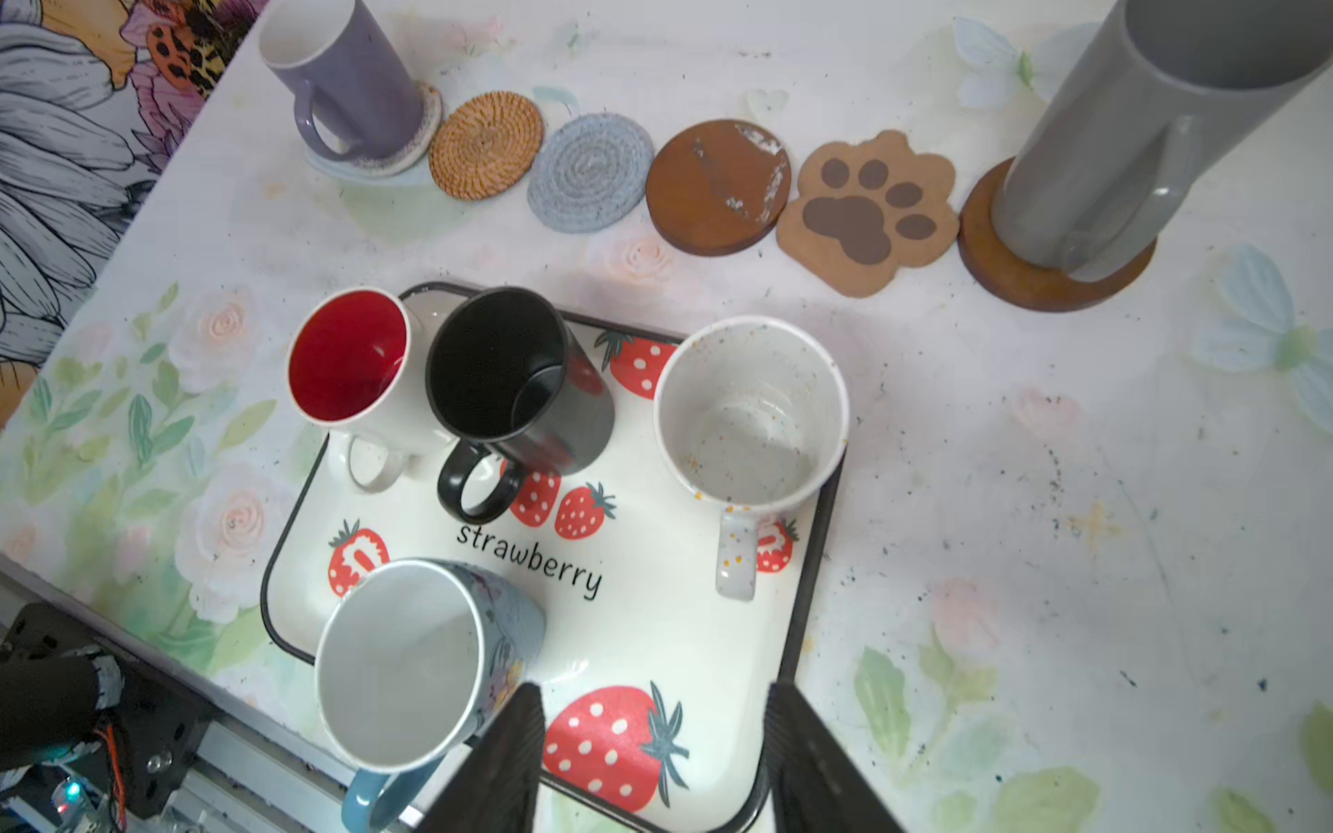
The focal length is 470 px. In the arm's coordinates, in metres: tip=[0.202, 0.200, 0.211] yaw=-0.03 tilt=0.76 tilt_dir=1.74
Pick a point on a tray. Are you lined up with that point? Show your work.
Tray: at (671, 620)
Where the gripper would land if it went straight down: (708, 621)
Offset right in the picture ≈ -0.023 m
Offset up in the picture ≈ 0.000 m
Picture right, in the arm's axes = (cos(yaw), sin(yaw)) = (cos(-0.03), sin(-0.03)) = (1.000, -0.030)
Picture up, in the arm's axes = (-sin(yaw), cos(yaw)) = (0.030, 1.000)
Move = offset right × picture right + offset up × picture up = -0.023 × (1.000, -0.030) + 0.000 × (0.030, 1.000) = (-0.023, 0.001) m
New position = tip + move = (0.202, 0.200) + (-0.023, 0.001) = (0.179, 0.201) m
Length of the move = √((-0.023)² + 0.001²) = 0.023 m
Lined up (within 0.02 m)? 0.023 ≥ 0.02, so no
